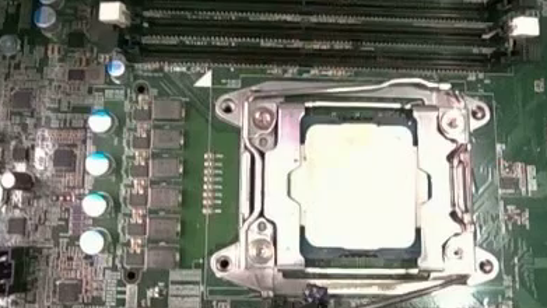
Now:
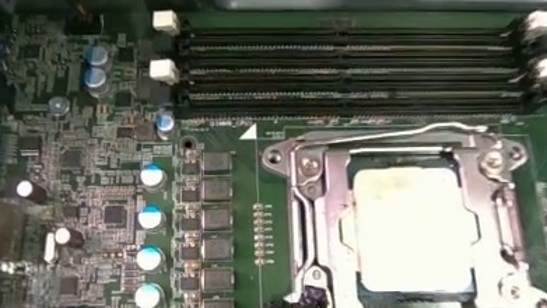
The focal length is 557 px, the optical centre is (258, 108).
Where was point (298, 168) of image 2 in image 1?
[251, 120]
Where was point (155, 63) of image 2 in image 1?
[105, 5]
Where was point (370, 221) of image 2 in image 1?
[319, 177]
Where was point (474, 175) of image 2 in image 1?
[432, 135]
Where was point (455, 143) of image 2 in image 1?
[416, 100]
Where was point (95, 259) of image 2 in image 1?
[44, 202]
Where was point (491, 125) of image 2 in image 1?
[456, 82]
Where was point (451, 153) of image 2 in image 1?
[410, 110]
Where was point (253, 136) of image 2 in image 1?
[208, 83]
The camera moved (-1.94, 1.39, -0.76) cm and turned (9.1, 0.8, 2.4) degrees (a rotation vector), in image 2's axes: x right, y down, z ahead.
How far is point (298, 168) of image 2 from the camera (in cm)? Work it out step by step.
Same point in image 1: (251, 120)
Lens distortion: small
With the camera's turn undone = (251, 120) rotated by (-9.1, -0.8, -2.4) degrees = (245, 210)
Parallax in x = 245 - 298 = -53 px
Pixels from centre = 245 - 258 = -13 px
Depth = (focal length * move right - pixels from centre * move ahead) / parallax = (557 * (-1.94) - (-13) * (-0.76)) / (-53) = (-1080.58 - 9.88) / (-53) = -1090.46 / (-53) = 20.6 cm
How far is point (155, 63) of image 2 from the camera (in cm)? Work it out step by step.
Same point in image 1: (105, 5)
Lens distortion: small
With the camera's turn undone = (105, 5) rotated by (-9.1, -0.8, -2.4) degrees = (97, 101)
Parallax in x = 97 - 155 = -58 px
Pixels from centre = 97 - 258 = -161 px
Depth = (focal length * move right - pixels from centre * move ahead) / parallax = (557 * (-1.94) - (-161) * (-0.76)) / (-58) = (-1080.58 - 122.36) / (-58) = -1202.94 / (-58) = 20.7 cm
